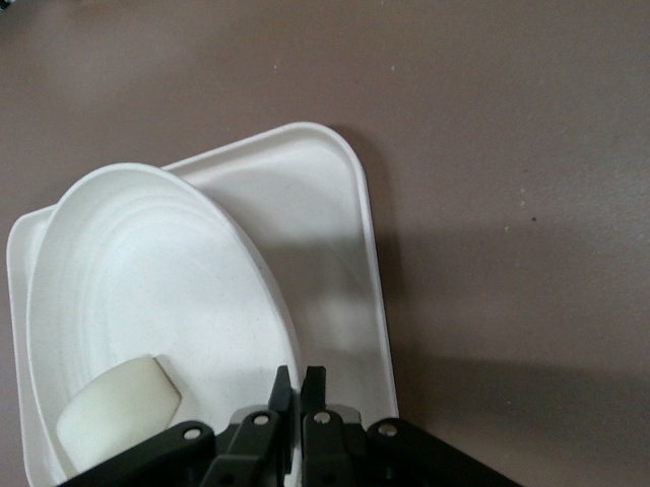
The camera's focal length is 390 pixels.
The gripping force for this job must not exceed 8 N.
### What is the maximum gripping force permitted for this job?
The maximum permitted gripping force is 8 N.

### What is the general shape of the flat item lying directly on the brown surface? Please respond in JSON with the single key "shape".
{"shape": "rectangular with rounded corners"}

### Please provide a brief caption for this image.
Gripper at stacked white dishware

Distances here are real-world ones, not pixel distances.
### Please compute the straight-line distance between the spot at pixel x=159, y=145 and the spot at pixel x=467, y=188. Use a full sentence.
As the crow flies, the spot at pixel x=159, y=145 to the spot at pixel x=467, y=188 is 18.6 centimeters.

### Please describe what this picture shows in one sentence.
A black gripper is positioned at a white bowl-like dish that holds a pale, rounded object and rests on a white tray on a brown surface.

